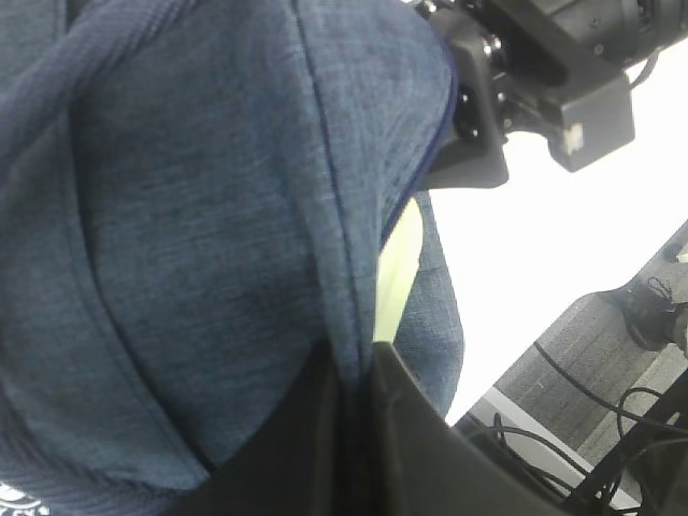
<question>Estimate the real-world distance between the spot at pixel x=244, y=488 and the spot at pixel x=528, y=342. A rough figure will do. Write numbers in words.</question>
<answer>four hundred thirty-seven millimetres</answer>
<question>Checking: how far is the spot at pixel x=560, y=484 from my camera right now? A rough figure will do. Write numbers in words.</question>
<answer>six hundred twenty-four millimetres</answer>
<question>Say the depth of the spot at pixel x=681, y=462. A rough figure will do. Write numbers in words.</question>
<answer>four hundred ninety-three millimetres</answer>
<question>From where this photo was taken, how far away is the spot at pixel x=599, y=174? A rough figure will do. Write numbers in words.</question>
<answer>four hundred eighty-five millimetres</answer>
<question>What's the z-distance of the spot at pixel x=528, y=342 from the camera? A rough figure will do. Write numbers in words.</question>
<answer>four hundred sixty-two millimetres</answer>
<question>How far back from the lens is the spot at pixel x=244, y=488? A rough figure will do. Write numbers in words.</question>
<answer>sixty-five millimetres</answer>
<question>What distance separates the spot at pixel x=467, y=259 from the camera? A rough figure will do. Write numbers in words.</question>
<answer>four hundred forty-six millimetres</answer>
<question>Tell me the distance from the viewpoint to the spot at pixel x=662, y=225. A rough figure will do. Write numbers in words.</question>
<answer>five hundred eight millimetres</answer>
